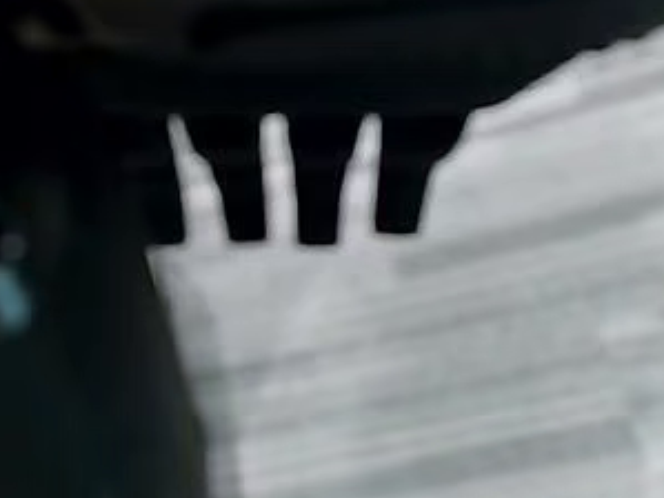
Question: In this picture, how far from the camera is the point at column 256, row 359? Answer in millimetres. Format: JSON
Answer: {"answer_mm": 694}

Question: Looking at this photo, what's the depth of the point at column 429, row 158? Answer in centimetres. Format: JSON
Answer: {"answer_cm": 12.0}

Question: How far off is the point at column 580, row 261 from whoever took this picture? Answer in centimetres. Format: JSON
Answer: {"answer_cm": 66.6}

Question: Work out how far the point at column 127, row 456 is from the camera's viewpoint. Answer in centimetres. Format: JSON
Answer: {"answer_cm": 8.0}

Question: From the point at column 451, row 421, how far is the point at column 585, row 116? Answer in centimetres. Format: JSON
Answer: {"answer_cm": 34.9}

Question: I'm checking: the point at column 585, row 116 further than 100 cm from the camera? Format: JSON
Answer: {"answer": false}

